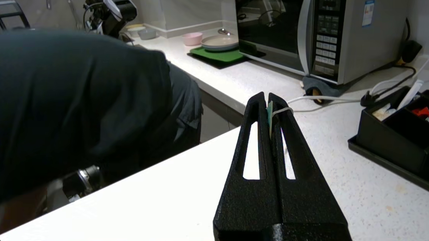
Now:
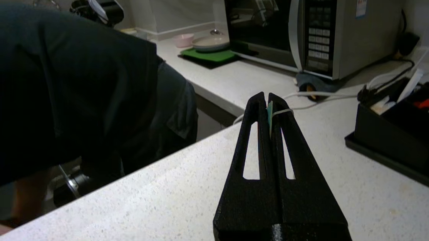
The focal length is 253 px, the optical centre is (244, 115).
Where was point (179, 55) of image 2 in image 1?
[188, 54]
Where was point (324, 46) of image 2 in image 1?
[331, 52]
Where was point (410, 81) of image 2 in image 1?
[411, 90]
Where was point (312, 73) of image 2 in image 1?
[319, 77]
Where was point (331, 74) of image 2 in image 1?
[337, 79]
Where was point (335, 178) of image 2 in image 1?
[338, 176]
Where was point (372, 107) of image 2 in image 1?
[374, 114]
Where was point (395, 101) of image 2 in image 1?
[396, 108]
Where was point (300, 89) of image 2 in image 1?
[307, 92]
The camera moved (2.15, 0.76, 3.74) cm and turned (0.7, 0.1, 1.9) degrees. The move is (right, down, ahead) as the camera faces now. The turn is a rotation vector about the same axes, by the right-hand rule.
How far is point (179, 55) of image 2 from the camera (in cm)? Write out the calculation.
Match in image 1: (188, 54)
Lens distortion: small
Without the rotation = (188, 54) rotated by (-0.7, -0.1, -1.9) degrees = (186, 59)
Shift in x = 186 - 179 = 7 px, too small to triangulate
Depth ≈ 110.1 cm
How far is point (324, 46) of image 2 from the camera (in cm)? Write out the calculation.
Match in image 1: (331, 52)
Lens distortion: small
Without the rotation = (331, 52) rotated by (-0.7, -0.1, -1.9) degrees = (328, 52)
Shift in y = 52 - 46 = 6 px, too small to triangulate
Depth ≈ 62.1 cm
